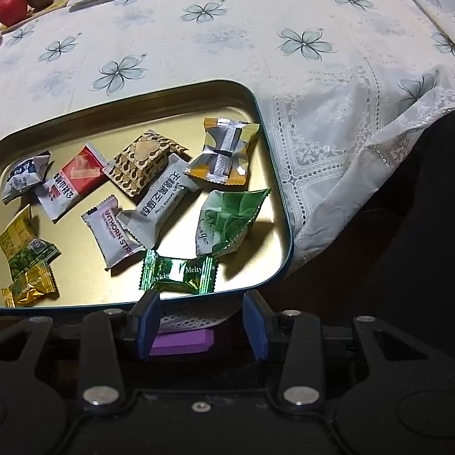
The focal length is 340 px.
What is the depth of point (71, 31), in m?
0.523
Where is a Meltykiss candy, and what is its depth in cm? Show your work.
Pixel: (179, 275)
Opposite edges: (141, 269), (216, 278)
Size in pixels = √((216 − 141)² + (278 − 269)²) = 76 px
True size ≈ 5.9 cm
Distance = focal length × true size ÷ size in pixels = 340 × 5.9 ÷ 76 = 26.4 cm
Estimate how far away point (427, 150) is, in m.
0.235
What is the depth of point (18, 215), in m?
0.291
